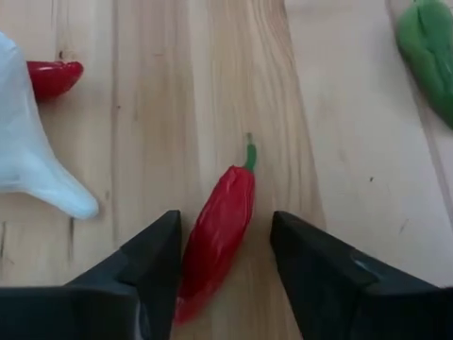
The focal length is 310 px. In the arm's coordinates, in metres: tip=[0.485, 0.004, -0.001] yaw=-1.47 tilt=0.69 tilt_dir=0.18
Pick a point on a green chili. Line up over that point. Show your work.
Green chili: pixel (434, 59)
Going straight down, the gripper lands at: (227, 226)
Error right in the picture ≈ 0.081 m
Error up in the picture ≈ 0.061 m
Picture right, in the arm's axes = (cos(yaw), sin(yaw)) = (cos(-1.47), sin(-1.47)) = (0.101, -0.995)
Picture up, in the arm's axes = (-sin(yaw), cos(yaw)) = (0.995, 0.101)
Move = error right × picture right + error up × picture up = 0.081 × (0.101, -0.995) + 0.061 × (0.995, 0.101) = (0.069, -0.074) m
Goal = tip + move = (0.485, 0.004) + (0.069, -0.074) = (0.554, -0.070) m
Distance to move = √(0.069² + (-0.074)²) = 0.101 m
Already lined up (within 0.02 m)? 0.101 ≥ 0.02, so no
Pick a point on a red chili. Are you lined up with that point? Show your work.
Red chili: pixel (220, 227)
Going straight down, the gripper lands at: (227, 226)
Error right in the picture ≈ -0.003 m
Error up in the picture ≈ -0.002 m
Picture right, in the arm's axes = (cos(yaw), sin(yaw)) = (cos(-1.47), sin(-1.47)) = (0.101, -0.995)
Picture up, in the arm's axes = (-sin(yaw), cos(yaw)) = (0.995, 0.101)
Move = error right × picture right + error up × picture up = -0.003 × (0.101, -0.995) + (-0.002) × (0.995, 0.101) = (-0.002, 0.003) m
Goal = tip + move = (0.485, 0.004) + (-0.002, 0.003) = (0.483, 0.007) m
Distance to move = √((-0.002)² + 0.003²) = 0.004 m
Lined up (within 0.02 m)? 0.004 < 0.02, so yes
